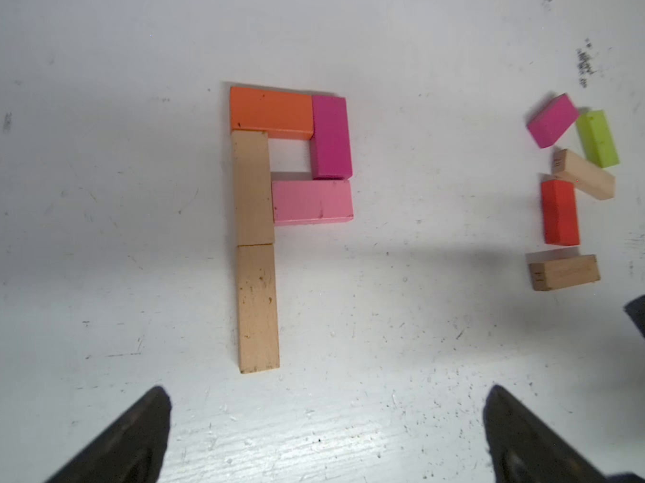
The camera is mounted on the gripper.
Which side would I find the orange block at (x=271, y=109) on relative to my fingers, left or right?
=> left
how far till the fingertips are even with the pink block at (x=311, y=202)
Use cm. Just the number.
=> 15.0
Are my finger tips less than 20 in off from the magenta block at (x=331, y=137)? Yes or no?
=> Yes.
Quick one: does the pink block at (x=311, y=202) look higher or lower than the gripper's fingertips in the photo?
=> Higher.
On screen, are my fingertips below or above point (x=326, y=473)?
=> Above.
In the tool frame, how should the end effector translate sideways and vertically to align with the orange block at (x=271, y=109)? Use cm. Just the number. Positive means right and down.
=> -3.8, -4.9
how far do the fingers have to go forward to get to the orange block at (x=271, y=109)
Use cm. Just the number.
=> 17.8
